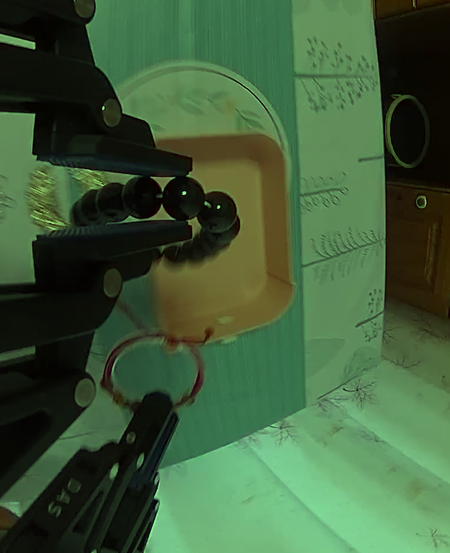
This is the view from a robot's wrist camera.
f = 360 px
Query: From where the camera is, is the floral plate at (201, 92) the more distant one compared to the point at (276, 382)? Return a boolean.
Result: false
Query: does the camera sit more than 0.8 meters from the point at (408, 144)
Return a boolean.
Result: true
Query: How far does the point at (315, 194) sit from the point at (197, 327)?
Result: 0.194 meters
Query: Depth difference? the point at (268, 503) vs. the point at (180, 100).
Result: 0.149 meters
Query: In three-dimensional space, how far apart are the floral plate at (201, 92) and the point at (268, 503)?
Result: 0.521 meters
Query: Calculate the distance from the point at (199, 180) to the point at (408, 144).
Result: 0.990 meters
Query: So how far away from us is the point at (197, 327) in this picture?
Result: 0.346 meters
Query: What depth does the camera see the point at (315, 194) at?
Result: 0.386 meters
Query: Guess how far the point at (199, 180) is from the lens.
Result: 0.324 meters
